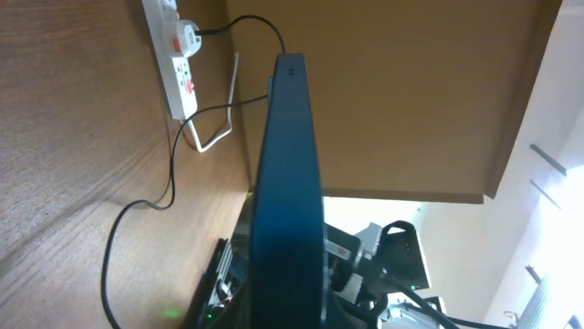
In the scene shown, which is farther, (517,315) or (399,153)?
(517,315)

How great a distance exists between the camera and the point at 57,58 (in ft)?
0.921

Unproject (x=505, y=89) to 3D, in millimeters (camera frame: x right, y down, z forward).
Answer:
(558, -200, 770)

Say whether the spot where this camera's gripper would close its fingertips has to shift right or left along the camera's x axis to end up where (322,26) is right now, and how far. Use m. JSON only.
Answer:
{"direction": "right", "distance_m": 0.077}

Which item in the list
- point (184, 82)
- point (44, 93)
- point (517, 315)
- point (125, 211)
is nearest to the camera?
point (44, 93)

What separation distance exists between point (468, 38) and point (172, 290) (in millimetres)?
853

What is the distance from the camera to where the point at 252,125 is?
94.4 centimetres

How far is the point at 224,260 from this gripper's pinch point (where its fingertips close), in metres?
0.640

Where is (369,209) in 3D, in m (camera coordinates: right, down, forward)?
(0.746, 0.434, 2.892)

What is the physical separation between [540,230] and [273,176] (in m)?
3.661

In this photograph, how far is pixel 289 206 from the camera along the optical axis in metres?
0.066

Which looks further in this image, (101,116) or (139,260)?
(139,260)

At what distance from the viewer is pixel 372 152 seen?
36.26 inches

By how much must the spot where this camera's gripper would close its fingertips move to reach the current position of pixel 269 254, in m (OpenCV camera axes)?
(-0.004, -0.015, -0.034)

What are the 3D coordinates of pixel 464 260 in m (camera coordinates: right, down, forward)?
(1.869, 1.027, 3.188)

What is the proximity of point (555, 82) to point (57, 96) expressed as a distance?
10.375ft

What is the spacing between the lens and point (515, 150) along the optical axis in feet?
8.572

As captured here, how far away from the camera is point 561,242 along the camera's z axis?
101.00 inches

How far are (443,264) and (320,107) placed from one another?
3.127 m

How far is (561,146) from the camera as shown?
8.339 ft

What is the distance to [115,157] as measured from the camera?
0.359 m

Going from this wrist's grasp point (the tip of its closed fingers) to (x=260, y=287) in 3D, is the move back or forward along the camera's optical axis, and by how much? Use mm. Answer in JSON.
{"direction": "back", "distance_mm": 34}

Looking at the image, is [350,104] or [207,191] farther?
[350,104]

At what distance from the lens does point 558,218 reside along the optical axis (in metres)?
2.600

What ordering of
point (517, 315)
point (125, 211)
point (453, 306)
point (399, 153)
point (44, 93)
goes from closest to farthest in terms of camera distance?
point (44, 93) < point (125, 211) < point (399, 153) < point (517, 315) < point (453, 306)

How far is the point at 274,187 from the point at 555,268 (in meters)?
3.589

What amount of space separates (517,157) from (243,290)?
3.275 metres
